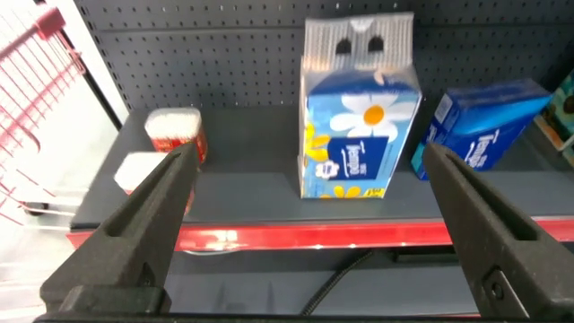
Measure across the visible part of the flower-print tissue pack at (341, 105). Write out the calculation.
Real size ≈ 13.8 cm
Endpoints: (300, 105), (418, 105)
Apparent size = 418 − 300 = 118 px
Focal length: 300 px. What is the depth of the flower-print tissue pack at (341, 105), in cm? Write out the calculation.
Depth = focal length × real size ÷ apparent size = 300 × 13.8 ÷ 118 = 35.1 cm
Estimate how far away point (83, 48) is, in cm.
55.6
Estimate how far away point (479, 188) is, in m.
0.10
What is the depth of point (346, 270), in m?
0.76
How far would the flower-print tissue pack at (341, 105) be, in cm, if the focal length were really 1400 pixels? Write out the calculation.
Depth = focal length × real size ÷ apparent size = 1400 × 13.8 ÷ 118 = 163.7 cm
